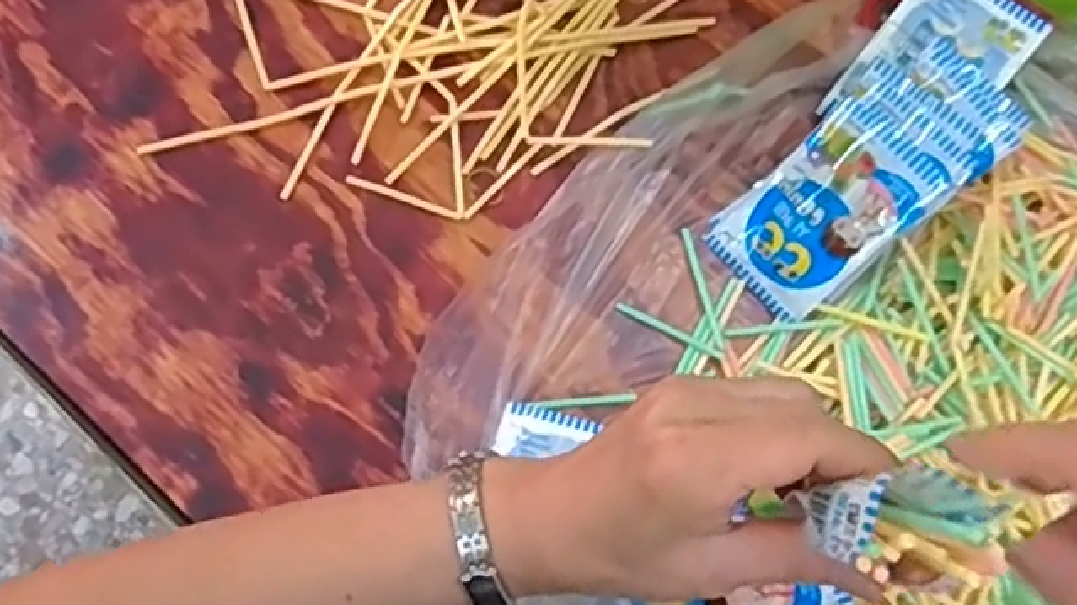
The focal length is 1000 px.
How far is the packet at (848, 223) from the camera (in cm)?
51.1
